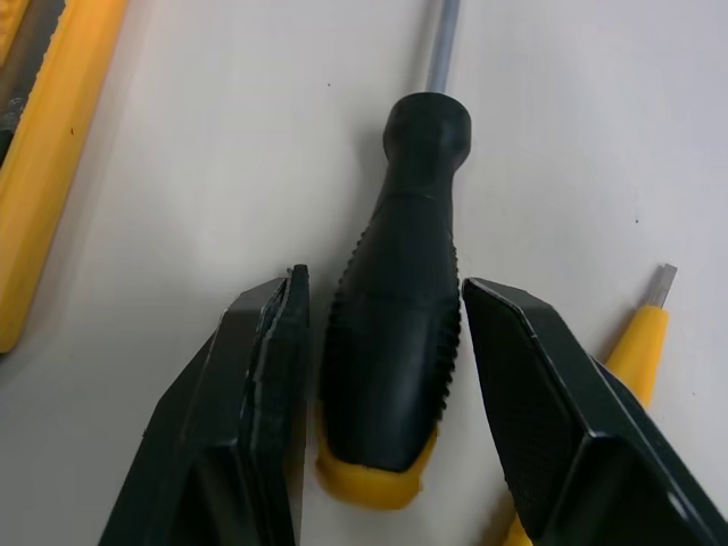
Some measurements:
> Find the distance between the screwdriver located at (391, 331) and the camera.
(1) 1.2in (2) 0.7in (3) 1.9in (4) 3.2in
(4) 3.2in
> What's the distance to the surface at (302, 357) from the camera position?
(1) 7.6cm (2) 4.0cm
(1) 7.6cm
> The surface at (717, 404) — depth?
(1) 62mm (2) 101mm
(2) 101mm
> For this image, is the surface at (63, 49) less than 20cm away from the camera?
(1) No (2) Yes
(2) Yes
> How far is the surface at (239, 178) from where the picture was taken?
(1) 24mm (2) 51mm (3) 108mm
(3) 108mm
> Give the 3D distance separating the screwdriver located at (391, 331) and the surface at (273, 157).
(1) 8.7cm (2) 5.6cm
(2) 5.6cm
